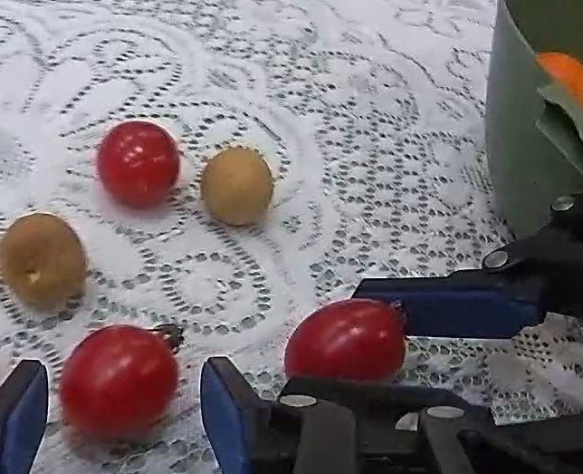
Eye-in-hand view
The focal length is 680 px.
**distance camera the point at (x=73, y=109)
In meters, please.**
About 0.266 m

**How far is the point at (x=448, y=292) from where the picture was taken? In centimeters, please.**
About 18.2 cm

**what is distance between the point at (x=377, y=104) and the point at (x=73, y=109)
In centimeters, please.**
About 14.1 cm

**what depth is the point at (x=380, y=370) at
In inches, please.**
About 7.2 in

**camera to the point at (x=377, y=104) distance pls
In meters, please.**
About 0.316 m

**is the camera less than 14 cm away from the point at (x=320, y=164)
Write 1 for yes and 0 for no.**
0

